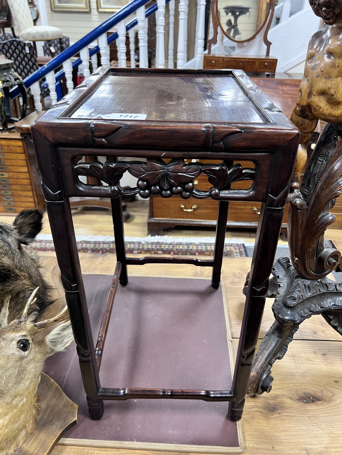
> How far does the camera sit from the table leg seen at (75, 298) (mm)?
870
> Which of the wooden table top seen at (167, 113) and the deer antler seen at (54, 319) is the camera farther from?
deer antler
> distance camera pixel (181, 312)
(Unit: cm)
133.0
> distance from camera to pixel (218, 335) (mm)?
1251
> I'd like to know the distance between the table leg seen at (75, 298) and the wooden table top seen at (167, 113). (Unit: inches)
15.2
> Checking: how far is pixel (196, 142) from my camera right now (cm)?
72.7
